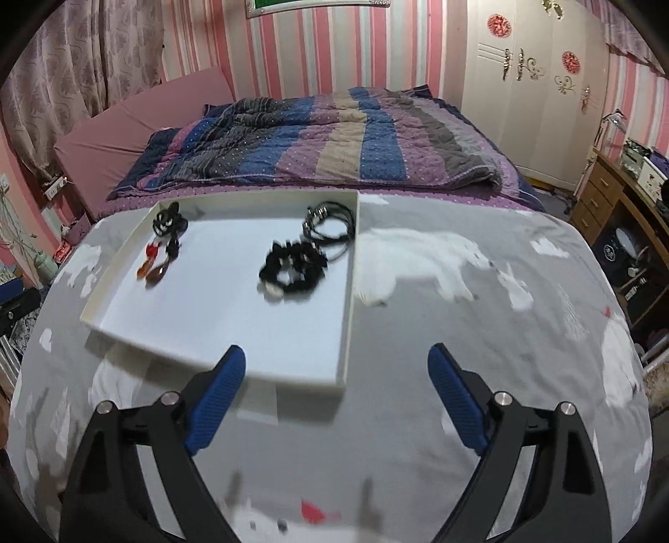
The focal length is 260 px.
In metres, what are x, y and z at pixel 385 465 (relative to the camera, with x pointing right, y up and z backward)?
(0.038, -0.145, -0.153)

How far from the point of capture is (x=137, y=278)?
0.284 metres

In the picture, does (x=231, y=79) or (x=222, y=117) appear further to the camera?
(x=231, y=79)

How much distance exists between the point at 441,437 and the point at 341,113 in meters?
1.557

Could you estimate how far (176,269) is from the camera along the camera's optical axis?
291 millimetres

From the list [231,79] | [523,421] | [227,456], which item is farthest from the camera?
[231,79]

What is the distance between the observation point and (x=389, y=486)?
14.1 cm

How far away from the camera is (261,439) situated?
16.9 centimetres

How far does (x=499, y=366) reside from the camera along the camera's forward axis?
194 mm

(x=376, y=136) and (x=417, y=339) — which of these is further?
(x=376, y=136)

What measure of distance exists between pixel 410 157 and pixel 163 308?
3.120 ft

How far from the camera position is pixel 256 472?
0.150m

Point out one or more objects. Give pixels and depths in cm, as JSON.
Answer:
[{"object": "scrunchie", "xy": [293, 270], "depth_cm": 27.6}]

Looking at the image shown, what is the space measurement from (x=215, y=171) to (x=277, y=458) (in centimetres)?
110.1

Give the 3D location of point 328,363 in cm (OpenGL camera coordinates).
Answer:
(-0.6, -7.6, -21.1)

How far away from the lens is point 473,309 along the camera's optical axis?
0.772 feet

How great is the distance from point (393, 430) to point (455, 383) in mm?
121

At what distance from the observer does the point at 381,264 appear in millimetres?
281
